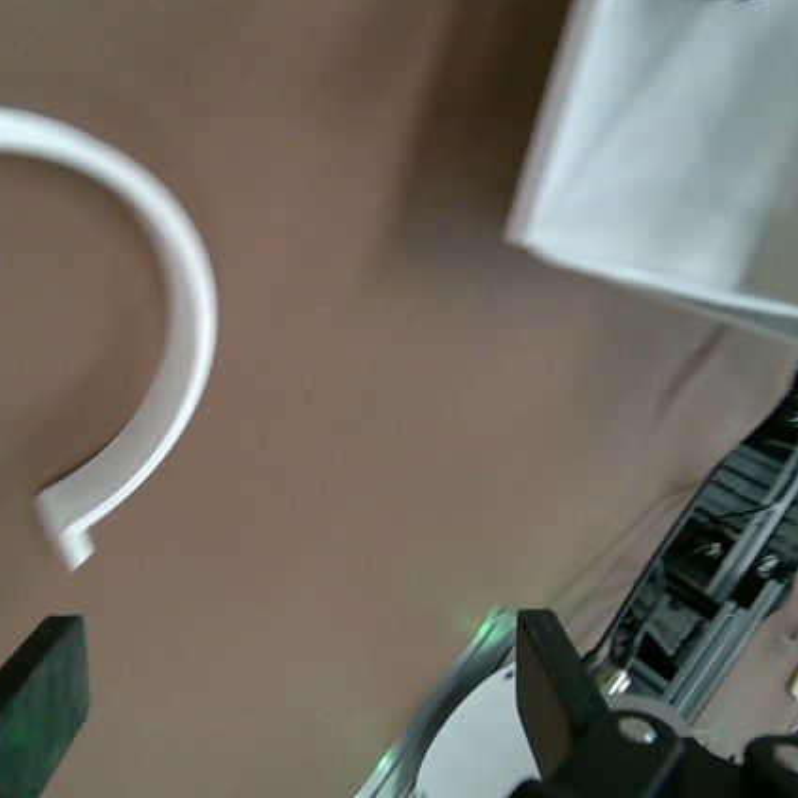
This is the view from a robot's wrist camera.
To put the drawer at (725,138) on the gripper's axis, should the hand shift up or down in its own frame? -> Up
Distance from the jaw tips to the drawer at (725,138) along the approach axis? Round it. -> 9 in
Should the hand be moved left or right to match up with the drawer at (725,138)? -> Right
